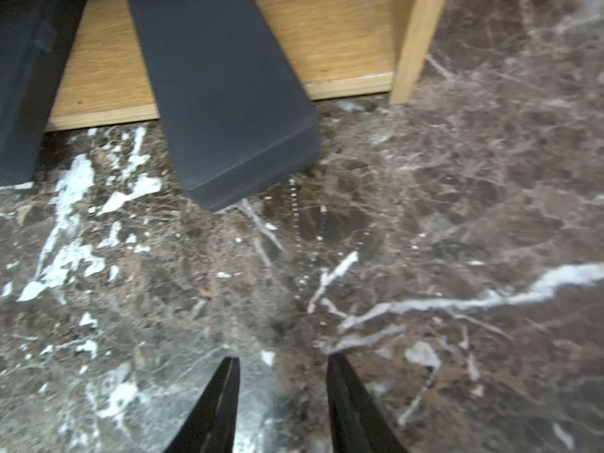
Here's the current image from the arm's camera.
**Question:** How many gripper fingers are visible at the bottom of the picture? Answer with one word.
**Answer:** Two

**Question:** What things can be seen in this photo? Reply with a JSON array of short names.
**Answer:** ["dark box-shaped object", "dark object at the left edge", "light wooden furniture or shelf", "brown marble-patterned surface", "black gripper fingers"]

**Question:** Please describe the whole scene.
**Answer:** A brown marble-patterned surface with white veins and patches fills most of the view. At the top, two dark, box-like objects rest by a light wooden piece that looks like part of a shelf or furniture. Two black gripper fingers reach in from the bottom edge.

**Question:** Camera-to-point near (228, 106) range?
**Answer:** 11.8 cm

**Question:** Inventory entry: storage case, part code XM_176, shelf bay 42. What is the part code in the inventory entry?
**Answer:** XM_176

